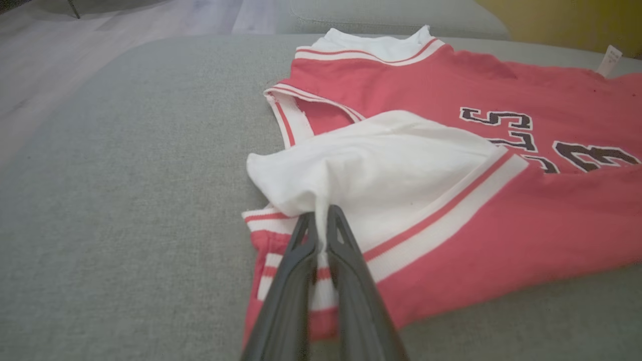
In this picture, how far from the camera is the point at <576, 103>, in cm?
approx. 21.7 cm
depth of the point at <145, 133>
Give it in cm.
approx. 19.2 cm
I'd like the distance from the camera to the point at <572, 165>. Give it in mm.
approx. 161 mm
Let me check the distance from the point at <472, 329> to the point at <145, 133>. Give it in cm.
approx. 25.2 cm
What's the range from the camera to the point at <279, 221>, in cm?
approx. 11.0 cm
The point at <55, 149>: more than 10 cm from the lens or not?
yes
